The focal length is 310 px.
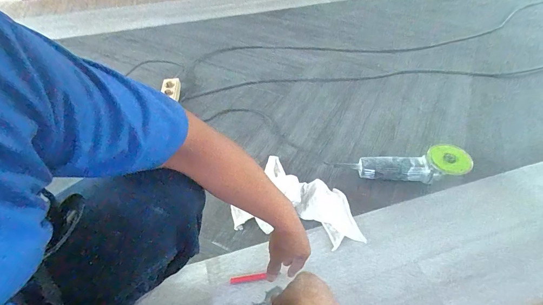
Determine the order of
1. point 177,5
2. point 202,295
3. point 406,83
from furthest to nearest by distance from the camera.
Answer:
point 177,5 > point 406,83 > point 202,295

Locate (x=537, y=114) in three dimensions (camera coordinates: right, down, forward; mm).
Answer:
(890, -126, 1051)

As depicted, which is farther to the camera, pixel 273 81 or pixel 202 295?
pixel 273 81

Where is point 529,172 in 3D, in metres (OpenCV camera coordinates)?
(0.726, 0.056, 0.883)

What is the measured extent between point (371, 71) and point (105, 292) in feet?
3.925

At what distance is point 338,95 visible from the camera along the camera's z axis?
1179 mm

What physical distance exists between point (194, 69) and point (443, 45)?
1.093 metres

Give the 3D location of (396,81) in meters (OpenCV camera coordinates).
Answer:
(0.487, -0.277, 1.221)

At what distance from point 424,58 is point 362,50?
0.872ft

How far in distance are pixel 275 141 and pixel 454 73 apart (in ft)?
2.635

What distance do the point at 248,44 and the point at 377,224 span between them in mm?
1002

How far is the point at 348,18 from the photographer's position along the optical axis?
156.8cm

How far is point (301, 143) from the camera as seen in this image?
0.974 m

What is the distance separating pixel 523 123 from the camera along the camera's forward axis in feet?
3.418

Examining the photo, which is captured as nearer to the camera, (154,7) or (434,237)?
(434,237)

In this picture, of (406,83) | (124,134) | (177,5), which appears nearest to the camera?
(124,134)

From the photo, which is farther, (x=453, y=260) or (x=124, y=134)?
(x=453, y=260)

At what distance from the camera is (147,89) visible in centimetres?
35.5

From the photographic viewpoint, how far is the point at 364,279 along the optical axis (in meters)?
0.690

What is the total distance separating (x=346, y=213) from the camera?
2.585 ft

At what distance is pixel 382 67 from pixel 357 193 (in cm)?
70.3

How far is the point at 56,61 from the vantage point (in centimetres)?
26.0

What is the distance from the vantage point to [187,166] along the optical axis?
1.328ft
